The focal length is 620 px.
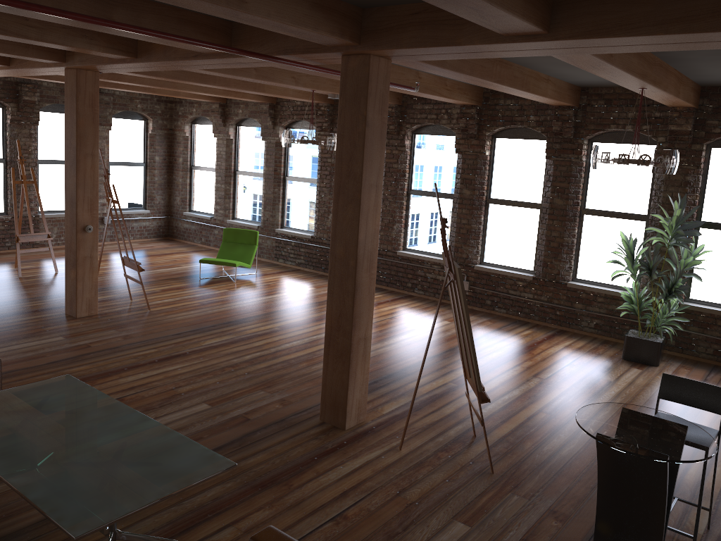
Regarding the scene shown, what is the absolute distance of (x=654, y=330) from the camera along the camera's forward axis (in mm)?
8195

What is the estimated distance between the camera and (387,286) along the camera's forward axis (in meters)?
10.8

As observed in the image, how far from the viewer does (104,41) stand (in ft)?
20.2

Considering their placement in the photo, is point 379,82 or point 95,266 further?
point 95,266

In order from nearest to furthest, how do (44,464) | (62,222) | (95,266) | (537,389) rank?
(44,464), (537,389), (95,266), (62,222)

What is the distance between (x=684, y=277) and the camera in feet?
26.2

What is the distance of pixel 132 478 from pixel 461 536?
2.03 meters

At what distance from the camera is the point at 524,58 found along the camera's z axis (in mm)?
6456

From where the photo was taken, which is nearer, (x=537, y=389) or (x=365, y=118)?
(x=365, y=118)

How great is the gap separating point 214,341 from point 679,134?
6183 mm

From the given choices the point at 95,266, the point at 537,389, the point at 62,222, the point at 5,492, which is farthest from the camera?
the point at 62,222

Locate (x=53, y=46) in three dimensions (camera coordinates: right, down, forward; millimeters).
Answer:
(-2934, -1863, 5968)

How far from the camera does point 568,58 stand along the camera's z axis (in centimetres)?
467

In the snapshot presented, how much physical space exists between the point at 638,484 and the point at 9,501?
3.79 metres

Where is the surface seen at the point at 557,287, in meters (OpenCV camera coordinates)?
(2.82, 0.65, 8.95)

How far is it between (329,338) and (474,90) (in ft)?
17.4

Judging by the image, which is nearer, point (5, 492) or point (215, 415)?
point (5, 492)

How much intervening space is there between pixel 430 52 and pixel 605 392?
414cm

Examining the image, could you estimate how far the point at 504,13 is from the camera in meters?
3.37

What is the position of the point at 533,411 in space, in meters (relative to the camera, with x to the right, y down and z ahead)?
(1.64, 1.62, 5.93)

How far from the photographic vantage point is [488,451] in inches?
184

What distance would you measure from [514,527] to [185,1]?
3.83m

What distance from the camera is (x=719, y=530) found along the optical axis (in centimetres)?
417
